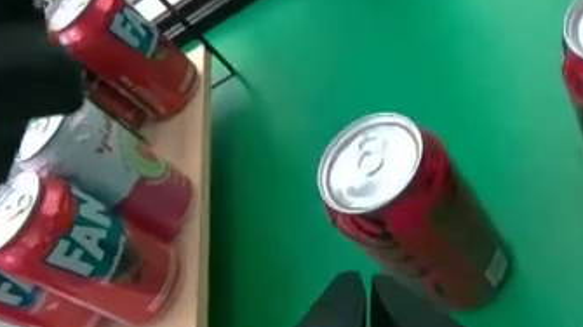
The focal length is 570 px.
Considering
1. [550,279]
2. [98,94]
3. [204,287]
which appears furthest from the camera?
[98,94]

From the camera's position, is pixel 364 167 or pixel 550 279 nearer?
pixel 364 167

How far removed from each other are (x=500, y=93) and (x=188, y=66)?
278 mm

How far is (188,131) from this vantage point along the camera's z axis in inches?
19.87

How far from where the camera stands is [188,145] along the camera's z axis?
1.616ft

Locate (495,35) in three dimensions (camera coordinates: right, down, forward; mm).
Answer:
(154, -96, 426)

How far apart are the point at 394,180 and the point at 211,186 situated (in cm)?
30.1

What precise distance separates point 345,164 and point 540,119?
17.1 centimetres

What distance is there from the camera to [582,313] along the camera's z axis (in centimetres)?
28.5

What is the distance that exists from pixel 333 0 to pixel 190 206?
0.26 meters

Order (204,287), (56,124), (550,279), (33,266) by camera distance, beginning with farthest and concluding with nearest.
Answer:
(204,287), (56,124), (33,266), (550,279)

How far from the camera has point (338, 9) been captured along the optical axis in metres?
0.56

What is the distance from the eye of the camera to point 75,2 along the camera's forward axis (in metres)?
0.47

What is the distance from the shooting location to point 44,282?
13.27 inches

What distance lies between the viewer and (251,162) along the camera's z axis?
0.51 meters

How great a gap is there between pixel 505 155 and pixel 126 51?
0.31m

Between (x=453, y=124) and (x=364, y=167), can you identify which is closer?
(x=364, y=167)

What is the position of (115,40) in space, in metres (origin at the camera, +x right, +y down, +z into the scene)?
(-0.142, -0.099, 0.469)

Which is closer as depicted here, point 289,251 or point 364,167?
point 364,167

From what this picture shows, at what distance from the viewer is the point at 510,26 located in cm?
42.1

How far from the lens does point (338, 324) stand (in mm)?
79

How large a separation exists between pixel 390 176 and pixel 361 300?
163 mm

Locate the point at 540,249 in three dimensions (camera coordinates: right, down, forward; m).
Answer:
(0.144, 0.050, 0.316)
